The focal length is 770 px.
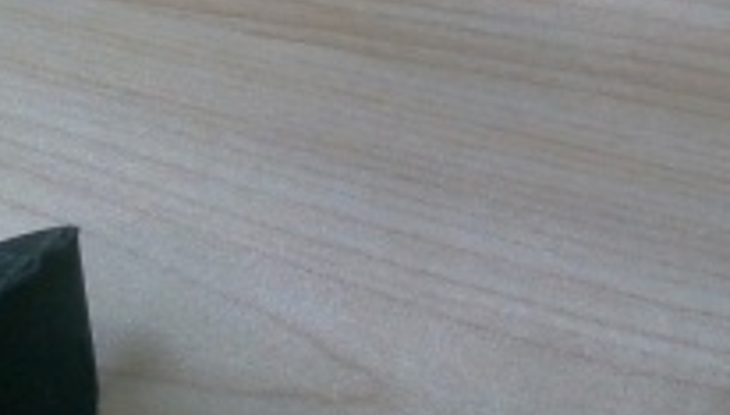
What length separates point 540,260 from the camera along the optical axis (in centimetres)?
10.6

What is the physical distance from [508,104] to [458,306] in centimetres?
3.4

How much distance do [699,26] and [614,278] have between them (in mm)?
48

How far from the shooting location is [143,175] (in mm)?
115

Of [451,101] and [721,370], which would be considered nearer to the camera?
[721,370]

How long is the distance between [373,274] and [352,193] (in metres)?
0.013

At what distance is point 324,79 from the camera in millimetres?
121

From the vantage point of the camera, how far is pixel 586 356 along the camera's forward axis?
0.325 ft

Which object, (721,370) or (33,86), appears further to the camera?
(33,86)

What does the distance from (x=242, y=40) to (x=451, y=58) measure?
34 mm

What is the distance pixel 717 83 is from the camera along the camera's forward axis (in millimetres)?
117

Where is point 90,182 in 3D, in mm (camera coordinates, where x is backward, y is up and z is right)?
(-115, 4, -40)

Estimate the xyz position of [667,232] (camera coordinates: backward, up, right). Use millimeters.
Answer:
(-106, -3, 43)

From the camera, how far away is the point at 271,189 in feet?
0.369

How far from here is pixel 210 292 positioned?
0.106 meters

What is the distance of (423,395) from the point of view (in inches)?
3.87

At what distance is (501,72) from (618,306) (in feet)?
0.134

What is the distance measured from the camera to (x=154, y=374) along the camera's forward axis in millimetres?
102

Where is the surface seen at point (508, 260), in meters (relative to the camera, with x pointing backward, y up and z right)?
(-0.106, -0.007, 0.020)

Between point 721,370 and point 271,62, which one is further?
point 271,62
